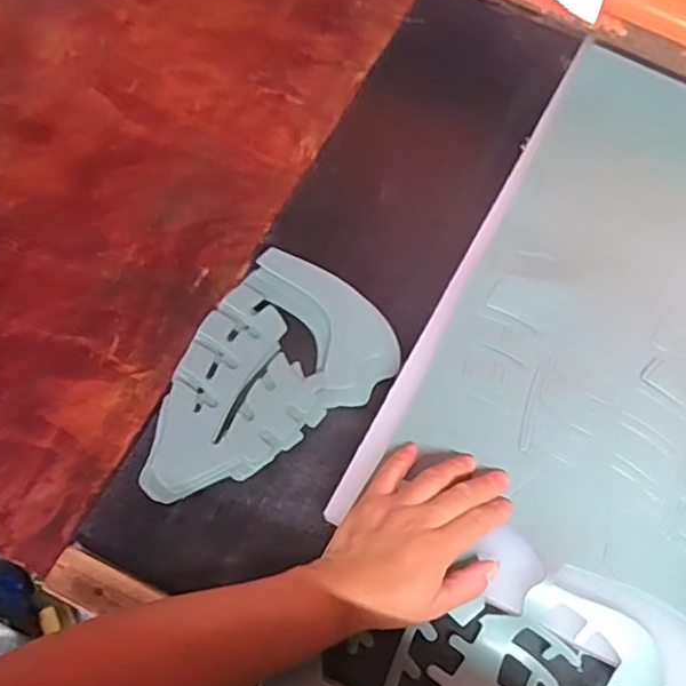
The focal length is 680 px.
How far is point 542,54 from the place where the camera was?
0.624m

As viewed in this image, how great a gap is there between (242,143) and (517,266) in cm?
26.3

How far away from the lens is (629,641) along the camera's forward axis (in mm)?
395

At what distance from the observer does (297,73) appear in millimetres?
667

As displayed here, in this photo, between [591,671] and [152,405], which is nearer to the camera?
[591,671]

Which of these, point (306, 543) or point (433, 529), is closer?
point (433, 529)

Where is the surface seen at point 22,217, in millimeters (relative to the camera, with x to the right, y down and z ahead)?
(-258, -92, 622)

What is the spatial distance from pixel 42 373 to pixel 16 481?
8.8 cm

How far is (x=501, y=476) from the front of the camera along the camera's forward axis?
1.456 feet

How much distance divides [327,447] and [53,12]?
1.583ft

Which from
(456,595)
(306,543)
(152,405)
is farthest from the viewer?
(152,405)

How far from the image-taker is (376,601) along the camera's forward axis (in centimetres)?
40.0

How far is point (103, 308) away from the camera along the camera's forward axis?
0.580 m

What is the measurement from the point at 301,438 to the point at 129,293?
0.192 metres

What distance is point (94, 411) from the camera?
541 millimetres

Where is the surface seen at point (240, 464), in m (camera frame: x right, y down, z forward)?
(-0.072, 0.092, 0.494)

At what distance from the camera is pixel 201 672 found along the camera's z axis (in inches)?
14.26

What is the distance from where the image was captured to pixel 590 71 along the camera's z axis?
598mm

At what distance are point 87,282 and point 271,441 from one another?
212 mm

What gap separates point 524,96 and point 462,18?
11.1 cm

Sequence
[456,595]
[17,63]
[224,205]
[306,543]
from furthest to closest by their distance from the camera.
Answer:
[17,63]
[224,205]
[306,543]
[456,595]

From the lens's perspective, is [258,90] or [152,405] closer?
[152,405]

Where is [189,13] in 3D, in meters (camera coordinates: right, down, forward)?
(-0.131, -0.284, 0.705)
